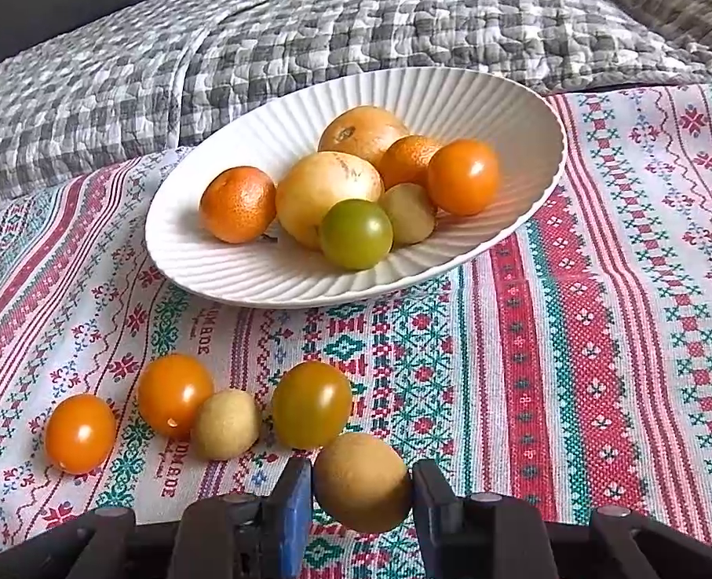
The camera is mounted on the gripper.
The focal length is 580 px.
Operator: What is the direct line distance between pixel (555, 518) and pixel (190, 431)? (in centimeters)
Robot: 14.1 centimetres
Operator: the depth at pixel (553, 379)? (in centimeters)
Robot: 20.0 centimetres
Operator: What's the depth of pixel (156, 404) in this frame? (in centimeters)
Robot: 21.9 centimetres
Operator: Looking at this photo, what's the depth of pixel (190, 431)? (in centimeters)
Robot: 22.1 centimetres
Operator: Check whether the distance from the camera to pixel (328, 453) is below 5.6 centimetres.
Robot: no
Operator: Work out how far pixel (555, 518) is from the camera's viewpoint. (in centimeters)
Robot: 16.0 centimetres
